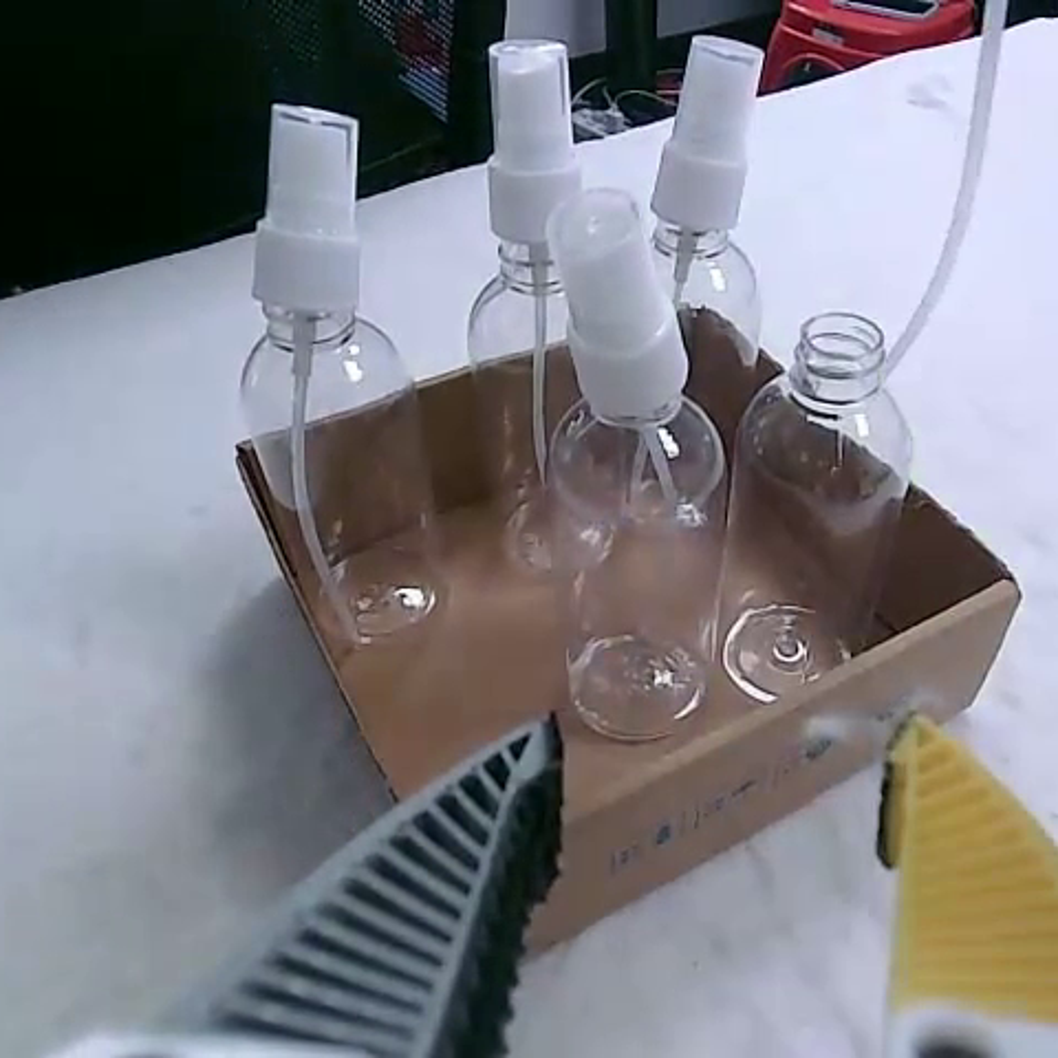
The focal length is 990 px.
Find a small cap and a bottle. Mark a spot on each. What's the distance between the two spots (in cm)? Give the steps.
Small cap: pixel (627, 342), depth ~ 20.0 cm
Bottle: pixel (635, 474), depth ~ 21.7 cm
Difference across the image ~ 2.6 cm
Depth difference = 21.7 - 20.0 = 1.7 cm
Total distance = sqrt(difference across the image**2 + depth difference**2) = sqrt(2.6**2 + 1.7**2) = 3.1 cm
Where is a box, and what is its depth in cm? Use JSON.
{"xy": [655, 805], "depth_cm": 22.2}
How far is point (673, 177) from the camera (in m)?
0.264
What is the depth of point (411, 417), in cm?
26.8
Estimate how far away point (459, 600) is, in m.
0.323
